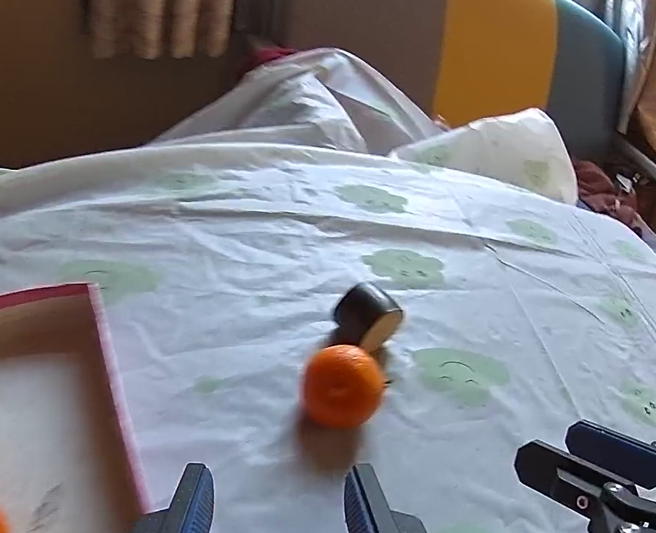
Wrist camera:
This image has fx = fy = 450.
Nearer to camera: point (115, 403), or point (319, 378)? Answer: The closer one is point (115, 403).
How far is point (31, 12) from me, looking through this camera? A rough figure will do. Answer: Point (31, 12) sits about 84 cm away.
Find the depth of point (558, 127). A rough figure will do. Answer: 120 cm from the camera.
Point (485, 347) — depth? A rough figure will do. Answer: That's 29 cm.
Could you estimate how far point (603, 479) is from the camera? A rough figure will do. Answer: I'd say 13 cm.
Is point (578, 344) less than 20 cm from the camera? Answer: nope
